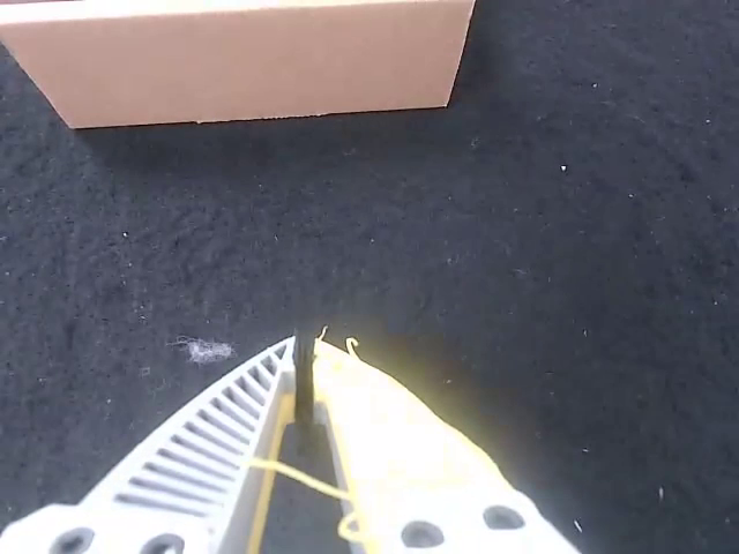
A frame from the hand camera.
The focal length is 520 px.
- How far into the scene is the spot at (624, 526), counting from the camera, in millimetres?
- Maybe 152 mm.
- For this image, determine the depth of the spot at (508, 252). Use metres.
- Close to 0.186 m.
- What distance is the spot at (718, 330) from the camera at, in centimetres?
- About 17.4 cm from the camera.
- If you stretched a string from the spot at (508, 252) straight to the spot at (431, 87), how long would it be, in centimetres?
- Roughly 7.2 cm.
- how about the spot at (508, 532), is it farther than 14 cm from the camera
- No.
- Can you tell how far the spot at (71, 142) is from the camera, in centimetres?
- I'd say 20.3 cm.
